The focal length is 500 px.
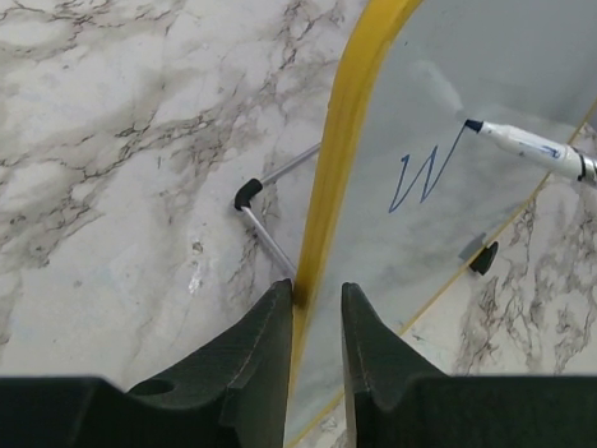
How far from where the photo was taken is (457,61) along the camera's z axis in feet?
0.379

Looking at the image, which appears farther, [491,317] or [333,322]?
[491,317]

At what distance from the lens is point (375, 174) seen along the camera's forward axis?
0.396ft

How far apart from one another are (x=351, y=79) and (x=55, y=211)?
0.891 ft

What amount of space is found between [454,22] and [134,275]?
0.261 metres

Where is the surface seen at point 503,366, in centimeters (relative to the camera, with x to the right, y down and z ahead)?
(17.0, 11.9, 40.1)

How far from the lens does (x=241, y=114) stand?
1.288 ft

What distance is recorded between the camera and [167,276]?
0.323 meters

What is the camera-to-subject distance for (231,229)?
353 mm

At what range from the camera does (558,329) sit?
0.442 meters

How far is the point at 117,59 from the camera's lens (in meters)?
0.367

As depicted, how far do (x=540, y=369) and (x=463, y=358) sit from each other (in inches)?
3.35

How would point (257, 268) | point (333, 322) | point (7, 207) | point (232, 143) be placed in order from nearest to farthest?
1. point (333, 322)
2. point (7, 207)
3. point (257, 268)
4. point (232, 143)

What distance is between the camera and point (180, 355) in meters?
0.308

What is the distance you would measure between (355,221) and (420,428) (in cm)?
9.8

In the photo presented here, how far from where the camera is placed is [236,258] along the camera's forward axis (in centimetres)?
34.6

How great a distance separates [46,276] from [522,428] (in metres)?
0.310

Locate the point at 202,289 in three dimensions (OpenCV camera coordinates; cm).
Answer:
(-6.2, 4.2, 32.8)

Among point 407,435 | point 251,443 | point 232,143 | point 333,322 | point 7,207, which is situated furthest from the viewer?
point 232,143

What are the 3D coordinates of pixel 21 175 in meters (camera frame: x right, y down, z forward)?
(-0.165, -0.029, 0.312)

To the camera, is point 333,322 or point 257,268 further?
point 257,268

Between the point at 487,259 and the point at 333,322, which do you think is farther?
the point at 487,259

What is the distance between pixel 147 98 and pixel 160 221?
9.4 cm
